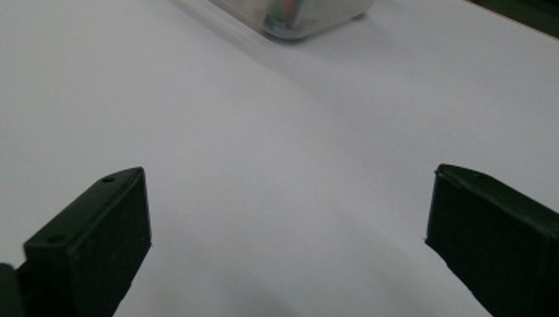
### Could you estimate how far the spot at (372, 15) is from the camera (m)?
~0.33 metres

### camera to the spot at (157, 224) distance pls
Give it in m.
~0.15 metres

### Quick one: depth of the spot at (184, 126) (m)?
~0.19 metres

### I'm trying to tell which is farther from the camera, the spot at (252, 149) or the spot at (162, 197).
The spot at (252, 149)

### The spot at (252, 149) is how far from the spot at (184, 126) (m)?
~0.04 metres

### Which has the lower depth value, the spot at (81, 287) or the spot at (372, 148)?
The spot at (81, 287)

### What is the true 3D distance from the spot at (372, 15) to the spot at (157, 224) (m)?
~0.29 metres

